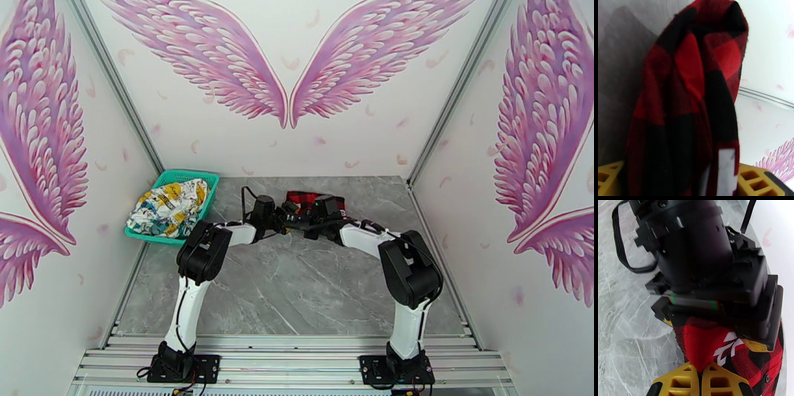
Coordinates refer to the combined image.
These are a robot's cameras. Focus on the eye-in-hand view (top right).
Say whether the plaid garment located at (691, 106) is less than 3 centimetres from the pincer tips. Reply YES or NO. NO
